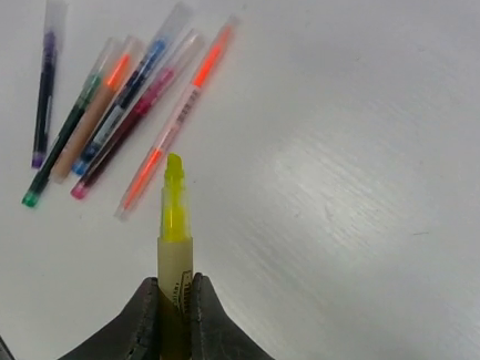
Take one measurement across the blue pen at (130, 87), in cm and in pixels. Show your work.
Actual size ≈ 14.0 cm
Endpoints: (74, 172), (186, 6)
Size in the image = √((186 − 74)² + (172 − 6)²) = 200 px
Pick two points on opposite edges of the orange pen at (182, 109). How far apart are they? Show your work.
Actual size ≈ 15.1 cm
Endpoints: (120, 216), (236, 18)
Size in the image = √((236 − 120)² + (216 − 18)²) = 229 px
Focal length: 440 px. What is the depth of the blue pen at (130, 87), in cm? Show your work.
Depth = focal length × actual size / size in the image = 440 × 14.0 / 200 = 30.8 cm
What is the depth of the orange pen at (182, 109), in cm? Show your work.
Depth = focal length × actual size / size in the image = 440 × 15.1 / 229 = 29.0 cm
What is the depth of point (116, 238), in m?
0.30
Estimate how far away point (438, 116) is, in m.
0.23
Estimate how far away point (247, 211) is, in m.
0.26
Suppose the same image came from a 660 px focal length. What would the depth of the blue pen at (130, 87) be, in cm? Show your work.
Depth = focal length × actual size / size in the image = 660 × 14.0 / 200 = 46.2 cm
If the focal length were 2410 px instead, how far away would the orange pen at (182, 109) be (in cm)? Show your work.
Depth = focal length × actual size / size in the image = 2410 × 15.1 / 229 = 158.9 cm
